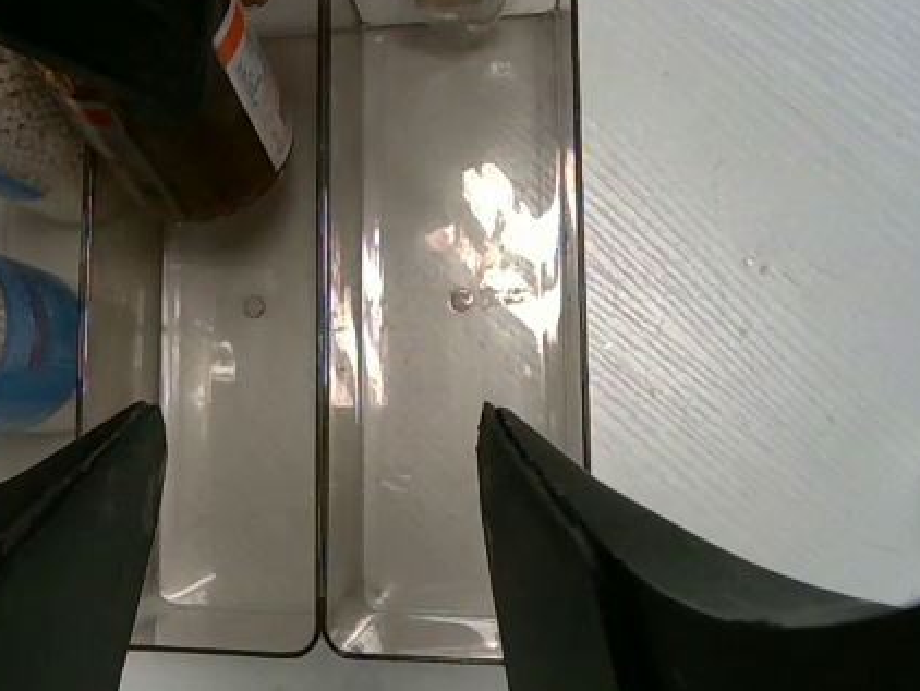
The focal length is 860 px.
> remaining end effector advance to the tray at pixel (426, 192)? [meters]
Approximately 0.163 m
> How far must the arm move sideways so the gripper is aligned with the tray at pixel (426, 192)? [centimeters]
Right: 3.2 cm
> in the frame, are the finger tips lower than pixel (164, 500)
No
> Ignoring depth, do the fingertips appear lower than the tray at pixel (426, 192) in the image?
Yes
